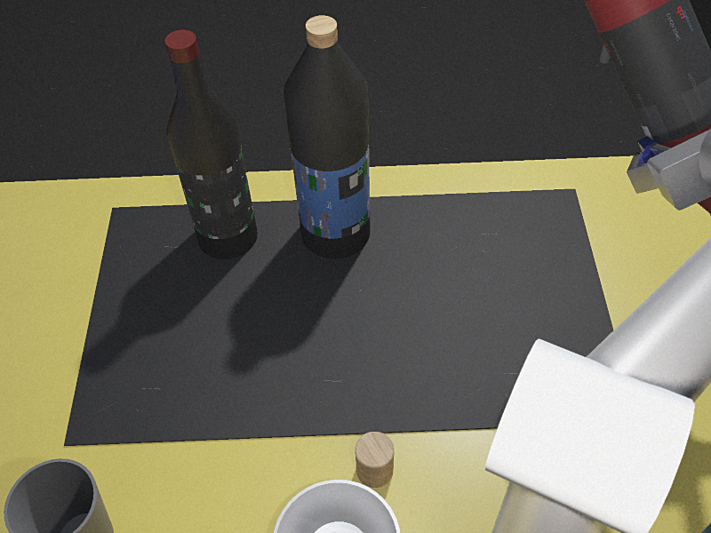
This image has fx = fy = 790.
the point at <675, 28> vs the bottle seen at <208, 156> farther: the bottle seen at <208, 156>
the cylinder seen at <374, 459> depth value: 77.2 cm
the point at <644, 19> depth value: 65.9 cm
distance from camera to the point at <414, 192>: 105.3 cm
the point at <427, 169> depth (from camera): 107.8 cm
the cylinder seen at <374, 459> → the bottle seen at <208, 156> length: 36.0 cm
measured depth of the point at <189, 400>: 87.2 cm
camera range to the point at <680, 505>: 79.0 cm
